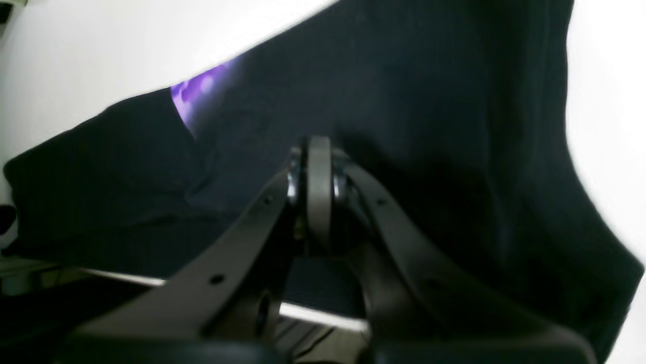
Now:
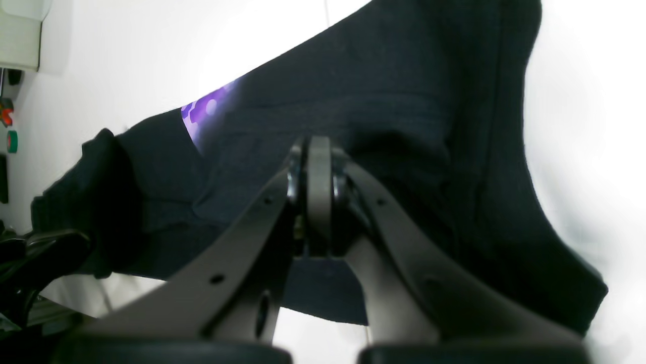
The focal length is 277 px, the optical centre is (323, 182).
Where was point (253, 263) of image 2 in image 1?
on the gripper
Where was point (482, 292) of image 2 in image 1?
on the gripper
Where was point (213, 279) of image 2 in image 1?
on the gripper
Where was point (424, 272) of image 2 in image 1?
on the gripper
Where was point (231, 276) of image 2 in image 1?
on the gripper
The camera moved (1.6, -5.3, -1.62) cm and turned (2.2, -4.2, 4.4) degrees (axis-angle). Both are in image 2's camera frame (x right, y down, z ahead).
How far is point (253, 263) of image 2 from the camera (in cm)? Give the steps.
Match in image 1: it moves with the camera, so can't triangulate
Depth: about 6.2 cm
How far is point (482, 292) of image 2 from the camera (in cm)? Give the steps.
Match in image 1: it moves with the camera, so can't triangulate
Depth: about 5.5 cm
